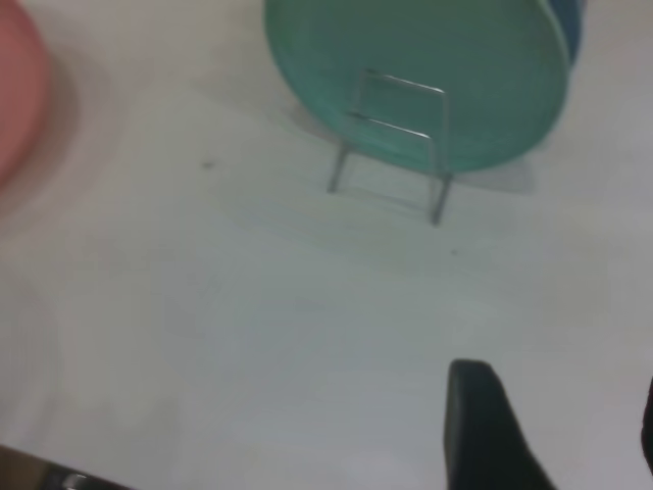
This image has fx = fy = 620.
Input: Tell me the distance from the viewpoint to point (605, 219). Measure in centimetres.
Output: Approx. 46.3 centimetres.
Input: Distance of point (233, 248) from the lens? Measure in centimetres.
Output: Approx. 47.2 centimetres.
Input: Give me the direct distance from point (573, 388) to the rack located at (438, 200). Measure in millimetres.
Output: Approx. 164 millimetres.
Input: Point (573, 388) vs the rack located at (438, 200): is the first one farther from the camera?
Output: Nope.
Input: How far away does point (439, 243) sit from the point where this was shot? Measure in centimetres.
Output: Approx. 46.3 centimetres.
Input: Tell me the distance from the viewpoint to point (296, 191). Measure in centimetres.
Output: Approx. 48.8 centimetres.
